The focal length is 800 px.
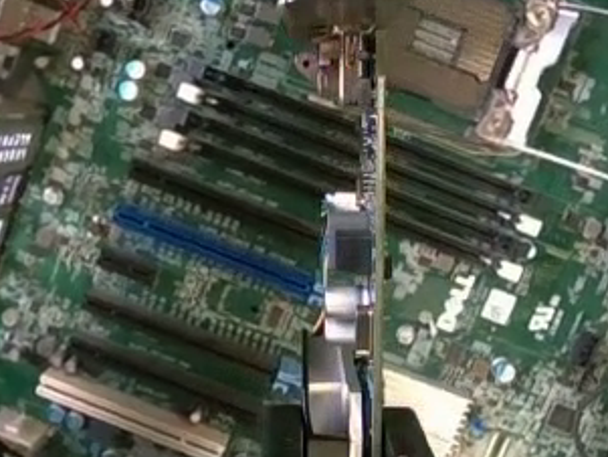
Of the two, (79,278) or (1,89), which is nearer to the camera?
(1,89)

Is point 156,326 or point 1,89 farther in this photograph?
point 156,326

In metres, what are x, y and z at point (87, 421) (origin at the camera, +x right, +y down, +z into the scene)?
(-0.096, 0.086, 0.352)

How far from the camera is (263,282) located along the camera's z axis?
34.4cm

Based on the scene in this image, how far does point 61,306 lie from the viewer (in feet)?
1.148

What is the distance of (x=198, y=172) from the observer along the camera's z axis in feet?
1.114

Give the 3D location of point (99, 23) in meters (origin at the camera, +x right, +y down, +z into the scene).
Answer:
(-0.086, -0.086, 0.331)

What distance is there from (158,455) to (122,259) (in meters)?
0.091

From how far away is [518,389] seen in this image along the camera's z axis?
13.66 inches

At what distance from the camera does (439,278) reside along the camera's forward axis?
343 millimetres

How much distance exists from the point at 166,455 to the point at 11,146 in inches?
5.95

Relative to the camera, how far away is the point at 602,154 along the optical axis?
334 millimetres

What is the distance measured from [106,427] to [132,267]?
7.6cm

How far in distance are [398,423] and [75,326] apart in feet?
0.788

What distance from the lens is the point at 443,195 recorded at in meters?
0.334

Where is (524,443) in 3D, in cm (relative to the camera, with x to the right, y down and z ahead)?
(9.5, 9.3, 34.9)

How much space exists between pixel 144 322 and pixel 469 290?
0.459ft

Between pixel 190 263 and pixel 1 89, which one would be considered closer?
pixel 1 89

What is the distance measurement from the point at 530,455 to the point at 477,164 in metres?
0.129

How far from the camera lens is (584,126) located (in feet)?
1.091

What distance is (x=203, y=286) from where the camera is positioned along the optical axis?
34.5cm
